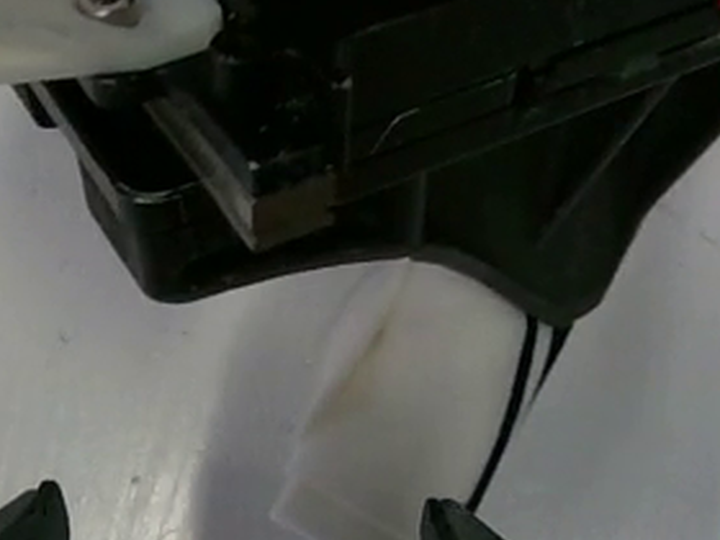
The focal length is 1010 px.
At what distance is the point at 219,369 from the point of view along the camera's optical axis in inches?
8.82

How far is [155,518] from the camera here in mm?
217

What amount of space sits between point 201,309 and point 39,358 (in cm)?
3.9

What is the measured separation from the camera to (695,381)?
22.5 centimetres

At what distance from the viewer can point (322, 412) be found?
21.9cm

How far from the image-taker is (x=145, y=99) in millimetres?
103

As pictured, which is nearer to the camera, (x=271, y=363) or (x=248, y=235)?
(x=248, y=235)

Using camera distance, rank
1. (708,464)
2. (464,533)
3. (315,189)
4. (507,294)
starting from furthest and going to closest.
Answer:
1. (708,464)
2. (507,294)
3. (464,533)
4. (315,189)

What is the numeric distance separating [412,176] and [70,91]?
0.040 metres

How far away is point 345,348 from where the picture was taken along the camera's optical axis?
0.223 meters

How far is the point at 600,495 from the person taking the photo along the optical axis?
0.220 metres

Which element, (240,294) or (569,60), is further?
(240,294)

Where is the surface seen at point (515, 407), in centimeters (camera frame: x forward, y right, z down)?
(22.1, 3.4, 3.0)

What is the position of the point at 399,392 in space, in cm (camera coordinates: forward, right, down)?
(21.6, 0.8, 2.6)

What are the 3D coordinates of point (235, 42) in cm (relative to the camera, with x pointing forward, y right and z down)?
(9.6, -1.2, -2.1)

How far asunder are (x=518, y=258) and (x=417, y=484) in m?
0.065

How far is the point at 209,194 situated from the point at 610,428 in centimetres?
14.2

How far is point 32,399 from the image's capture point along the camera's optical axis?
0.222m

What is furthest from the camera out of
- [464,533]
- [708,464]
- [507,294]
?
[708,464]

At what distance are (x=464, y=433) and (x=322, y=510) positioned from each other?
1.37 inches

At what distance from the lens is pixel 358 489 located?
214 mm

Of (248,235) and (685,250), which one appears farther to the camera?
(685,250)
